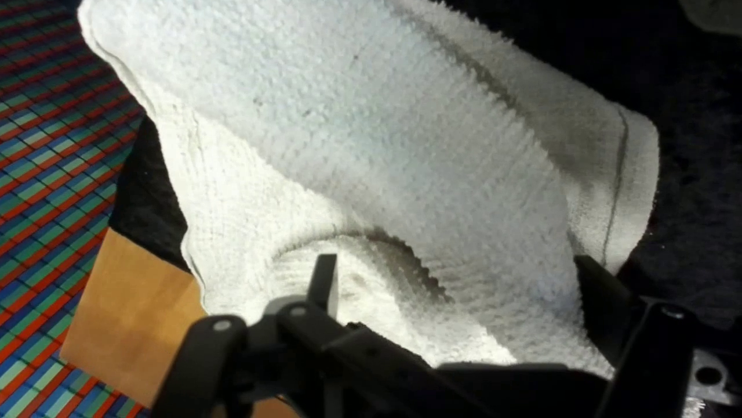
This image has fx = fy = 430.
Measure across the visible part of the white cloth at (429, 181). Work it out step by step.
Real size ≈ 23.7 cm
Edges: (150, 119), (643, 230)
Size in pixels = √((643 − 150)² + (230 − 119)²) = 505 px
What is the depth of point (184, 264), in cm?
28.6
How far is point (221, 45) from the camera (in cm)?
14.1
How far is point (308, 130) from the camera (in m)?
0.139
